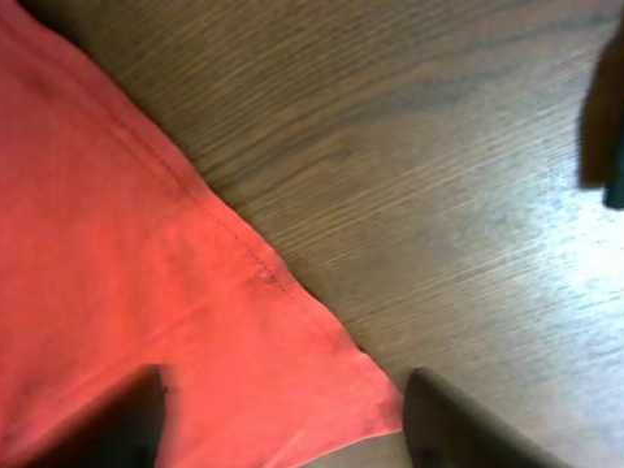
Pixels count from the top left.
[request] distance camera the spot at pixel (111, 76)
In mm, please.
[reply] 156
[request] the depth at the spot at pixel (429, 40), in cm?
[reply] 15
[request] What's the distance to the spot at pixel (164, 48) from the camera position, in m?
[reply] 0.15
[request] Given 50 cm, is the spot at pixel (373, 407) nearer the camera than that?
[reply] Yep.
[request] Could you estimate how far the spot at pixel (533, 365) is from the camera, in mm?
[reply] 212
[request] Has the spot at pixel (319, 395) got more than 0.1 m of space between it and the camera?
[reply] Yep.
